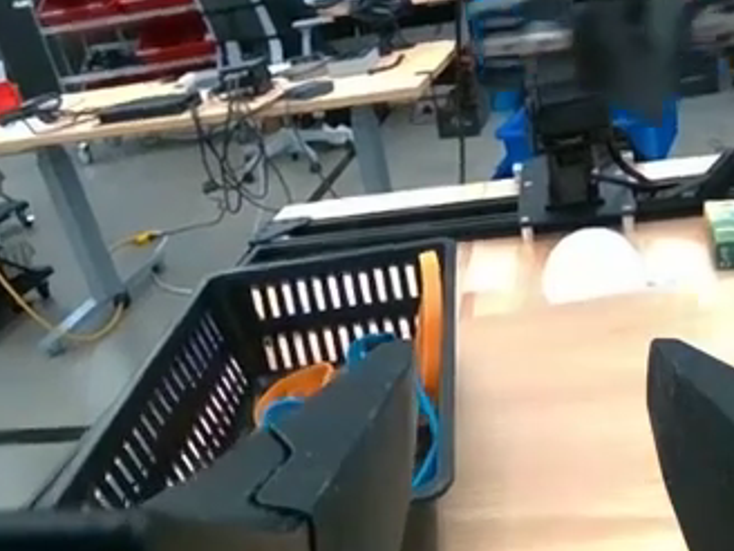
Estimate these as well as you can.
How far do the fingertips need to slide left or right to match up with the tray at <274, 319>? A rough figure will do.
=> left: 4 inches
How far past the fingertips, in the pointing direction, is the tray at <274, 319>? A rough figure will do.
=> 8 inches
